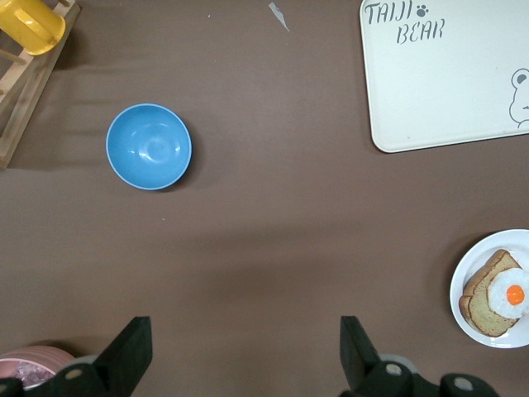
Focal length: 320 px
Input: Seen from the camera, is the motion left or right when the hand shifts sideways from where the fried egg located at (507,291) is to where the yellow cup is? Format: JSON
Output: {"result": "left"}
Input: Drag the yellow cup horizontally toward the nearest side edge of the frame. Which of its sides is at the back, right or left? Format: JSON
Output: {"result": "right"}
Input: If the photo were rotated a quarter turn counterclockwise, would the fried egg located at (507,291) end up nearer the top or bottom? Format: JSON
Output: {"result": "top"}
